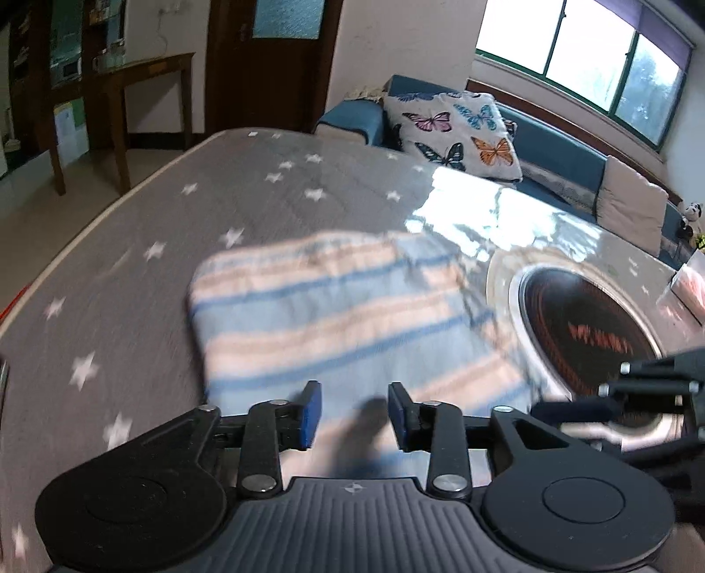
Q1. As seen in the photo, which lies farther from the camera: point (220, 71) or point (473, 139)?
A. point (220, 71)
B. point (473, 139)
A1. A. point (220, 71)

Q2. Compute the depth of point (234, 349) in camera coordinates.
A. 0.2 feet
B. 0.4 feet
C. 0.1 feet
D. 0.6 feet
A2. D. 0.6 feet

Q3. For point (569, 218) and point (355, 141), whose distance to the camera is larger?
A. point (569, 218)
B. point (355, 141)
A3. B. point (355, 141)

